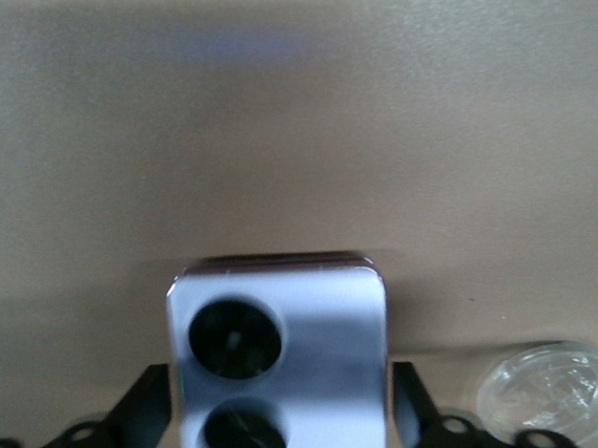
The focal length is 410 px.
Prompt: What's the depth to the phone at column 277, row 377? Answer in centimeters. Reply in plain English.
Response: I'd say 14.0 cm.

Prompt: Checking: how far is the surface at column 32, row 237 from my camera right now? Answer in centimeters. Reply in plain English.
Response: About 14.8 cm.

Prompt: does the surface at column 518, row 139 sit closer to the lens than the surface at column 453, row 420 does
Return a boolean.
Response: false

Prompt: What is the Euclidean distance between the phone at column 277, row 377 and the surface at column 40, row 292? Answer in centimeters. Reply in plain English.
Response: 9.7 cm

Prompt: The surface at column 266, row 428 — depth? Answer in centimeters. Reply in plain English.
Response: About 14.3 cm from the camera.

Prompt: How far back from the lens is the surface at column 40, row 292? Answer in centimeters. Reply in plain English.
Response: Roughly 15.7 cm from the viewpoint.

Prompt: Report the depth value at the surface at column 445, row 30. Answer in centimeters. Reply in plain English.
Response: Maybe 11.8 cm.

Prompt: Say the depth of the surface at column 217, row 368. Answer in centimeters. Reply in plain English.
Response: The surface at column 217, row 368 sits about 13.9 cm away.

